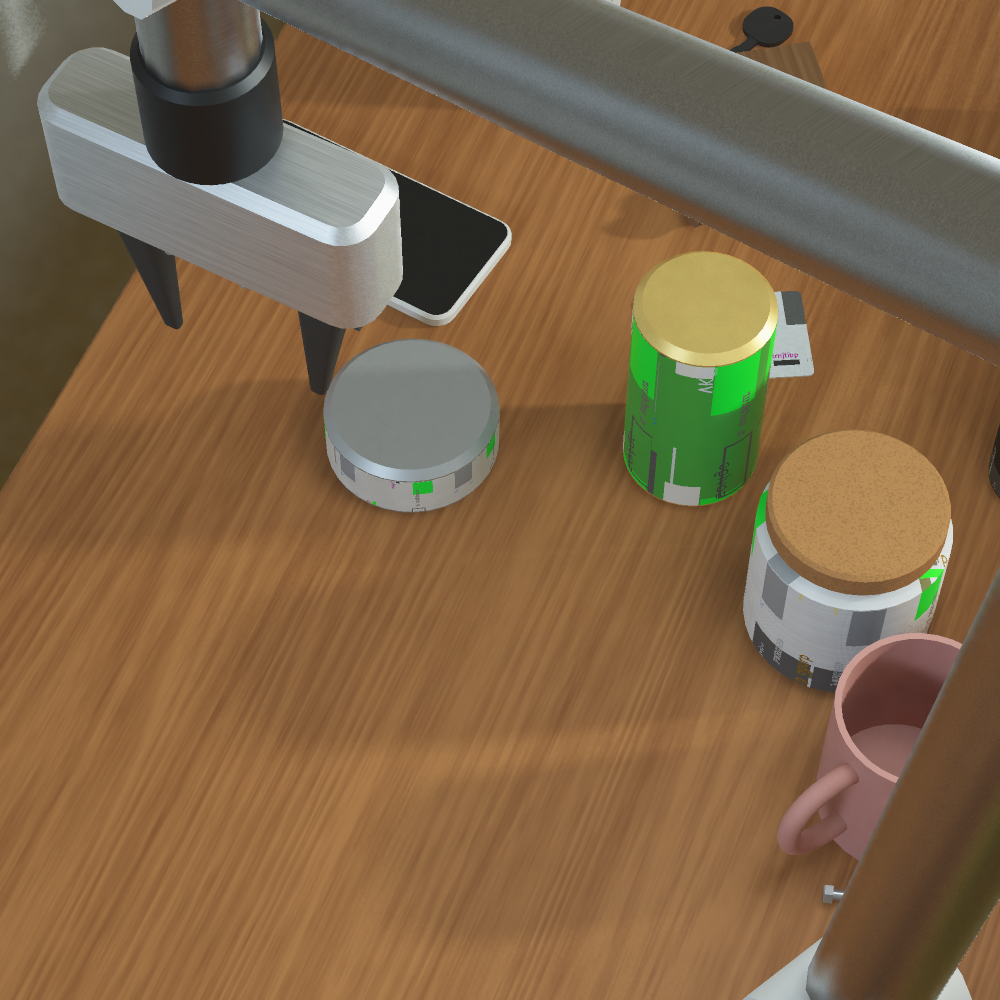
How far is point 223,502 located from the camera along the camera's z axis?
1.271 meters

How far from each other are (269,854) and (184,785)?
53 millimetres

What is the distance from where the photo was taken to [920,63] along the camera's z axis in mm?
1432

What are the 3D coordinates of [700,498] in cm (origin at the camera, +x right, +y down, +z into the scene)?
(9.7, -0.1, 126.0)

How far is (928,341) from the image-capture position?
4.352 ft

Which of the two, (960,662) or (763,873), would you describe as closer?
(960,662)

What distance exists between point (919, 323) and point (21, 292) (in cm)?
110.2

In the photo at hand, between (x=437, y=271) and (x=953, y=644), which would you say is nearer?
(x=953, y=644)

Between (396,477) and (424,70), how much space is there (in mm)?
526

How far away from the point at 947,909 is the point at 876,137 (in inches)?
10.47

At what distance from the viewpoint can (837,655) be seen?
1.179 metres

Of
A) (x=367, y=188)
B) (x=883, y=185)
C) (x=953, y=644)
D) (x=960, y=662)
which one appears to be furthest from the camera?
(x=953, y=644)

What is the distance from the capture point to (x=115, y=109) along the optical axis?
966 mm

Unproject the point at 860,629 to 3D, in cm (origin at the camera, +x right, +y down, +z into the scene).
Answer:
(16.0, 5.7, 115.9)

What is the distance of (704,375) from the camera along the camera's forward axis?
3.860ft

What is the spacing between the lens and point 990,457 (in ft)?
4.186

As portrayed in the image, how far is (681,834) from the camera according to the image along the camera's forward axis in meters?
1.173

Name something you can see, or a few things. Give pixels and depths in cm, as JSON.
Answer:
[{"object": "jar", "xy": [845, 553], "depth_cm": 113.8}]
